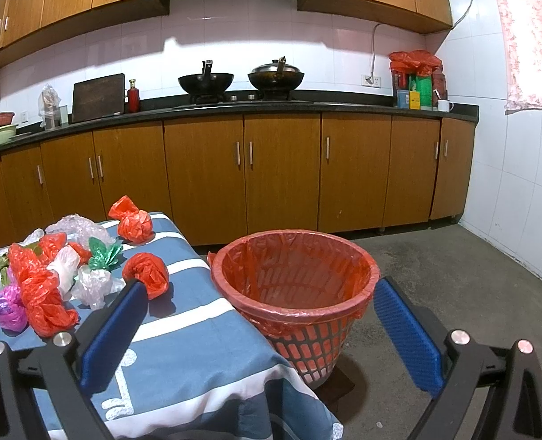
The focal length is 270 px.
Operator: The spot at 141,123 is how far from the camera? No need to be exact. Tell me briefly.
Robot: Depth: 44 in.
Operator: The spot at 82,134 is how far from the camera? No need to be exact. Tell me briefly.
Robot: Depth: 42 in.
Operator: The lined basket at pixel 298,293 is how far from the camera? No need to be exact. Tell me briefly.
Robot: Depth: 24 in.
